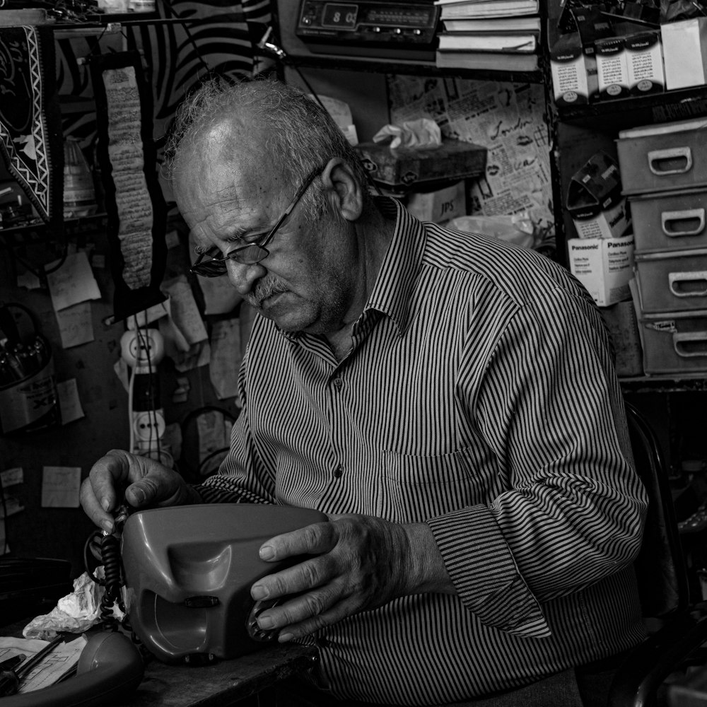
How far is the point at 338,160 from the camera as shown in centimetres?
145

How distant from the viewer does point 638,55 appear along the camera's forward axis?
2.12 metres

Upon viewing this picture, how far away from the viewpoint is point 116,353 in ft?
8.76

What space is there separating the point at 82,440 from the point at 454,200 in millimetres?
1370

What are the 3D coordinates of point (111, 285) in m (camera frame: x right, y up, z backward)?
(-0.71, 0.20, -2.62)

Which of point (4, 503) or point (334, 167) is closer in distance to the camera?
point (334, 167)

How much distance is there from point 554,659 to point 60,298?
5.57 ft

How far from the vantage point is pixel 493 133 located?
290 centimetres

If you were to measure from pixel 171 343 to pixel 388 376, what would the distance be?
4.84 feet

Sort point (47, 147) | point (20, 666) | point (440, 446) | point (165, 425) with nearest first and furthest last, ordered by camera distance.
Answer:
point (20, 666) < point (440, 446) < point (47, 147) < point (165, 425)

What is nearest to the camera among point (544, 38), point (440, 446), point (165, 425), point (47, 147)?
point (440, 446)

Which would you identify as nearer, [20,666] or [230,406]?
[20,666]

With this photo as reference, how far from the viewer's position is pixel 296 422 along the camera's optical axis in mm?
1635

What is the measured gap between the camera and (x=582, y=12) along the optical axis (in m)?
2.19

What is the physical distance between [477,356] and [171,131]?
2.18ft

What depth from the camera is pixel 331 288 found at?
57.1 inches

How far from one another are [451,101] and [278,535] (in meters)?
2.15

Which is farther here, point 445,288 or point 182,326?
point 182,326

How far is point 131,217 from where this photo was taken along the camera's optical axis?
2287 millimetres

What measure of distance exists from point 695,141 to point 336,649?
1.45m

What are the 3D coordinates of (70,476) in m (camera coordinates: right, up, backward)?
(-0.81, -0.35, -2.56)

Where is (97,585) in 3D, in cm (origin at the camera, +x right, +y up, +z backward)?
(-39, -36, -138)

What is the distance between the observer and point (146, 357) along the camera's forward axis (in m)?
2.64
